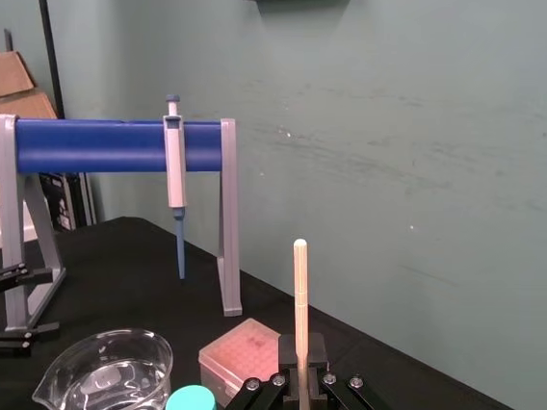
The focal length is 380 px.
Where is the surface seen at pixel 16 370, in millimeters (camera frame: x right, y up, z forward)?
(-302, -195, 444)

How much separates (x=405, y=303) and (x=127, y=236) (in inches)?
23.48

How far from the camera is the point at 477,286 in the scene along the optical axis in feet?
2.21

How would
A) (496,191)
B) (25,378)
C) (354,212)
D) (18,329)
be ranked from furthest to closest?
(354,212) → (496,191) → (18,329) → (25,378)

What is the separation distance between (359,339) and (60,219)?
156.0 centimetres

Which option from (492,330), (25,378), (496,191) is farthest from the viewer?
(492,330)

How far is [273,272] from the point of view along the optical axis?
1.03 meters

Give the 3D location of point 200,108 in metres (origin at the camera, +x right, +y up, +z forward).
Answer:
(-0.206, 0.274, 1.076)

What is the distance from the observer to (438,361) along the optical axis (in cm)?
76.3

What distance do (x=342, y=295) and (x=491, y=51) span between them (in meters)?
0.58

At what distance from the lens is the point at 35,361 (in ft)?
1.50

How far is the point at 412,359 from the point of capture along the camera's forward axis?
1.568 ft

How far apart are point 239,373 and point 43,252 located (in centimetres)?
40.5

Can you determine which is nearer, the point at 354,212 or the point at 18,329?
the point at 18,329

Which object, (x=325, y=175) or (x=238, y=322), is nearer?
(x=238, y=322)

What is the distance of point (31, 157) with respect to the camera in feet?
1.57

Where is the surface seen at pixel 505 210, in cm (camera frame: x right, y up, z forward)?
(38.2, -0.9, 61.7)

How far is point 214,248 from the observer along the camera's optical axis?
1.19 meters

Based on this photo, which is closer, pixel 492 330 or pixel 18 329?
pixel 18 329

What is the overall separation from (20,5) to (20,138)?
1.82 metres

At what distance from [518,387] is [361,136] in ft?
1.78

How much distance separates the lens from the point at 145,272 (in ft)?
2.17

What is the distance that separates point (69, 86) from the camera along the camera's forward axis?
1.63 metres
